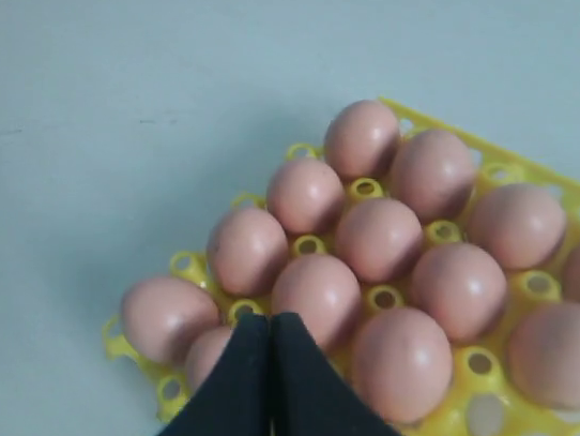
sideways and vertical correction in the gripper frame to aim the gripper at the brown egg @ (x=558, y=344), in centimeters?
Move 10.7 cm right and 4.2 cm down.
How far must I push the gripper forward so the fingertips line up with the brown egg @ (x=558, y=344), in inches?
2.5 in ahead.
